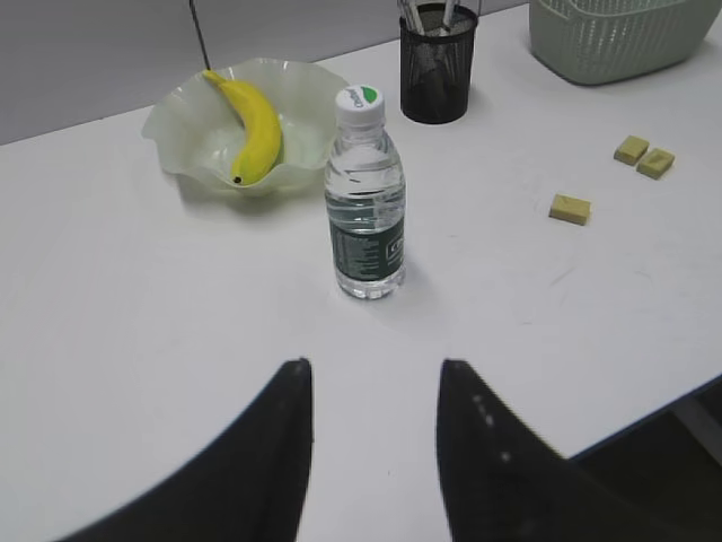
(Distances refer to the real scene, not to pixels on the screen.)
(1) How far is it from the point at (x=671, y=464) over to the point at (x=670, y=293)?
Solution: 0.81m.
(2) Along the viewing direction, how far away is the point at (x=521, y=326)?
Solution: 0.43m.
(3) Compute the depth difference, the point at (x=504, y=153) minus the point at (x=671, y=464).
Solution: -0.49m.
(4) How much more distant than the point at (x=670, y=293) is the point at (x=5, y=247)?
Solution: 0.07m.
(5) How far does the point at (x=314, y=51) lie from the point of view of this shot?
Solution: 0.73m.
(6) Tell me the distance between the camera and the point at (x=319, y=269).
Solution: 0.48m.
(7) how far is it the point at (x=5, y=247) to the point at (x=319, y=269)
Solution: 0.29m.
